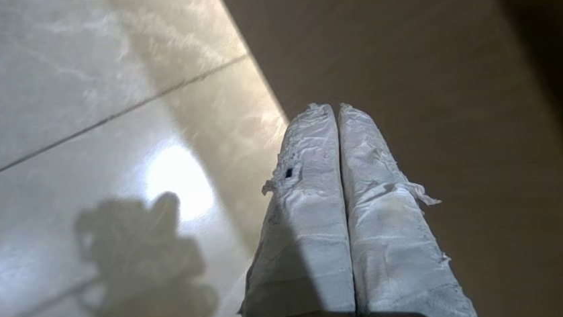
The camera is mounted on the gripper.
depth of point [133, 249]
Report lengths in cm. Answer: Roughly 53.7 cm from the viewpoint.
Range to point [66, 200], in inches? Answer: Estimated at 20.5 in.
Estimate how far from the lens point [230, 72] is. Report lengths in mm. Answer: It's 586 mm away.
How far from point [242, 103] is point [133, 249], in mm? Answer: Estimated: 230 mm.
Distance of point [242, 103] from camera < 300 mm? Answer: no
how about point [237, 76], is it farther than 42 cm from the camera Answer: yes
